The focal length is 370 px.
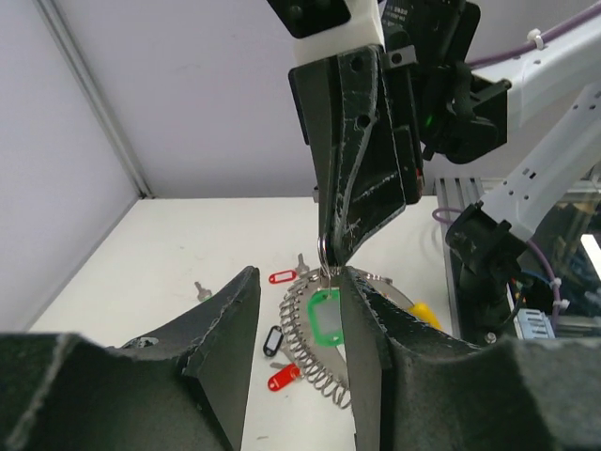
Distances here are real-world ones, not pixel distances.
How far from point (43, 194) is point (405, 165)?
28.74 inches

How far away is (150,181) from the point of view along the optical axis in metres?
0.95

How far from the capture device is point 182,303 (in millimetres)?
631

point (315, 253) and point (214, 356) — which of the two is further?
point (315, 253)

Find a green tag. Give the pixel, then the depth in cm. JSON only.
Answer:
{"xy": [324, 318], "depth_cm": 19.4}

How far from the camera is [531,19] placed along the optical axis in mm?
569

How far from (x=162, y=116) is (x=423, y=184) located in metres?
0.73

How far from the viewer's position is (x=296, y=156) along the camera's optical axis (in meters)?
0.81

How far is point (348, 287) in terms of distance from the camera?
0.396 feet

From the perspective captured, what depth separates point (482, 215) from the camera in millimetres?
468

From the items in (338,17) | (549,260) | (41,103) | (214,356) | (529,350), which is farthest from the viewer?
(41,103)

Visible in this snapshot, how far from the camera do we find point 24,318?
0.66 metres

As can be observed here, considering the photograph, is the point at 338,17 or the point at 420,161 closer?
the point at 338,17

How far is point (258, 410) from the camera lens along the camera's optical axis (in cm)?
47.2

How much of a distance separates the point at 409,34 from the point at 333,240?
0.571ft

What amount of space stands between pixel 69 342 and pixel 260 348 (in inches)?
21.00

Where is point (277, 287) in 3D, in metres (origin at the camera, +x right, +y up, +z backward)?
(-0.040, -0.098, -0.624)

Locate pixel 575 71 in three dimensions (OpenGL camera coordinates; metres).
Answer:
(0.249, 0.143, -0.331)
